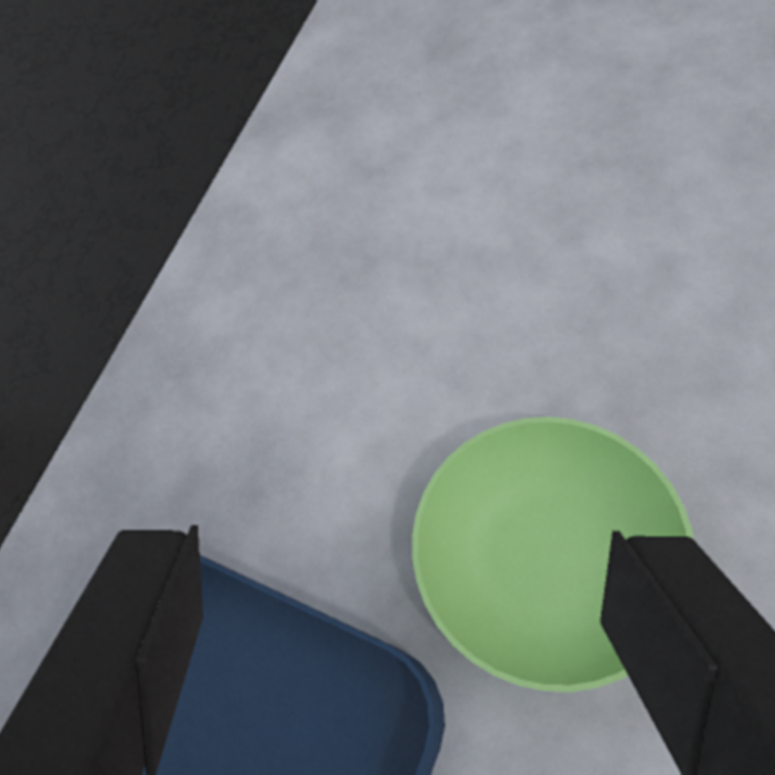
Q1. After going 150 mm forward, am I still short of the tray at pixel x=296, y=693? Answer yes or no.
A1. yes

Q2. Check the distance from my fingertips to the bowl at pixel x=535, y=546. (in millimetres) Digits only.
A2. 321

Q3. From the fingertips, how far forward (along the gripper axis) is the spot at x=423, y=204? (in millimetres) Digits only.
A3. 441

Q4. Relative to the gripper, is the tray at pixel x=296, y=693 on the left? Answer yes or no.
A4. yes

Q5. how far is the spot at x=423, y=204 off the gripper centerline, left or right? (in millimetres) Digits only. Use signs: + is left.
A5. -47

